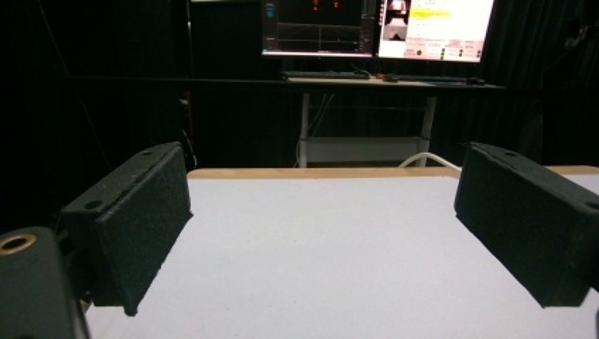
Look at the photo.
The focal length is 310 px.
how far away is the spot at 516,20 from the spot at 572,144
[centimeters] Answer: Somewhere around 136.9 centimeters.
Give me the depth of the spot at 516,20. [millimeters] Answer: Around 2122 millimeters.
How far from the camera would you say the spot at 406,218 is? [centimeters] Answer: It's 35.7 centimeters away.
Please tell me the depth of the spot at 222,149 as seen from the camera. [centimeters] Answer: It's roughly 218.1 centimeters from the lens.
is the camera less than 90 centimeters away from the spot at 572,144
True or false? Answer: false
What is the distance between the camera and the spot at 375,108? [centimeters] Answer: That's 217.5 centimeters.
